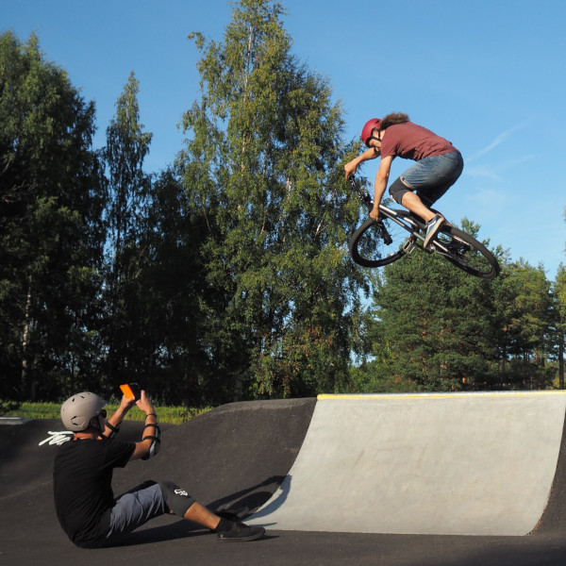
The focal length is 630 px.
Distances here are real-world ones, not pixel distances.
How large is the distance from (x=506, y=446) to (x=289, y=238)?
636 inches

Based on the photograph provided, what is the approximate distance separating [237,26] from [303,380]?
13.9 metres

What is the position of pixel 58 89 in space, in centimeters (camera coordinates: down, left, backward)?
(-767, 886, -2477)

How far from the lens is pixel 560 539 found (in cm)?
443

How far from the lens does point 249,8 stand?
23.9 meters

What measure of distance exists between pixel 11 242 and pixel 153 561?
62.9 feet

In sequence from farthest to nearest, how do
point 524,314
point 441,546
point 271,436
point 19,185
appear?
1. point 524,314
2. point 19,185
3. point 271,436
4. point 441,546

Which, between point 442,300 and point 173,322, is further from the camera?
point 442,300

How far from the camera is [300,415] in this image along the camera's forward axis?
26.5ft

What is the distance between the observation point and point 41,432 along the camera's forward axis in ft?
30.1

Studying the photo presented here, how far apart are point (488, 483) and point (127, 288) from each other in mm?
21763

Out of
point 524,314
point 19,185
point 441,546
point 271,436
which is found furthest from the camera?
point 524,314

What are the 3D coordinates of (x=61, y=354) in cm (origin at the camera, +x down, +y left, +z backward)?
(289, 898, -2541)

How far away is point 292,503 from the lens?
6.14m

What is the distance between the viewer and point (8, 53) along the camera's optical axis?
81.4 feet

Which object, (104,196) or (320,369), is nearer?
(320,369)

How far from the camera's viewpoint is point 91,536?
4582mm

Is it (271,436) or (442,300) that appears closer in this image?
(271,436)

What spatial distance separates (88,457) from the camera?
14.9ft

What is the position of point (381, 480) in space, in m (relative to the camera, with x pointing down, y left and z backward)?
(2.01, -1.00, -6.38)

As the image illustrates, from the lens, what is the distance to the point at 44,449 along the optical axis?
8.59m

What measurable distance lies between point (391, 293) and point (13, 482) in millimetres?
33060

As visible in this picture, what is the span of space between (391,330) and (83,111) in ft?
73.2
